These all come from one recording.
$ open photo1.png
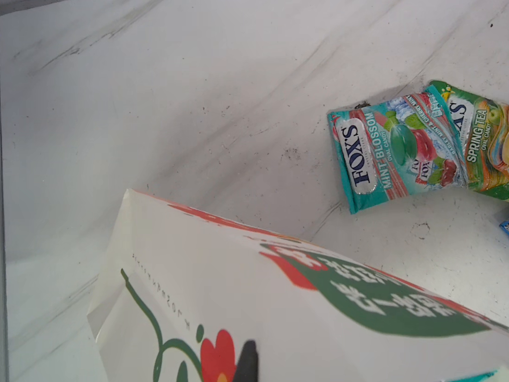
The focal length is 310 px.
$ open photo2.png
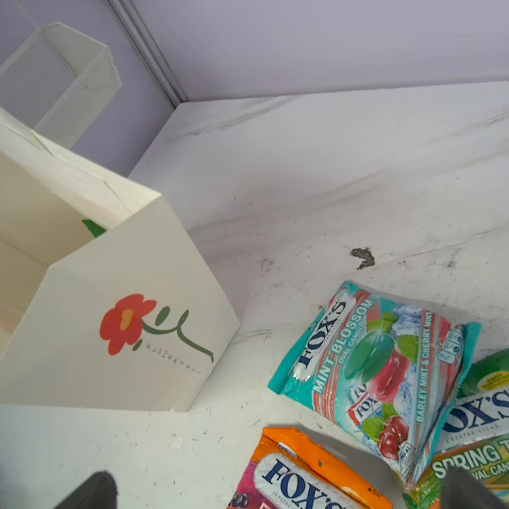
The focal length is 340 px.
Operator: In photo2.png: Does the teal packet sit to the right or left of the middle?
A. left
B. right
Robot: B
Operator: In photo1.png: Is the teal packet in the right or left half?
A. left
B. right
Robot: B
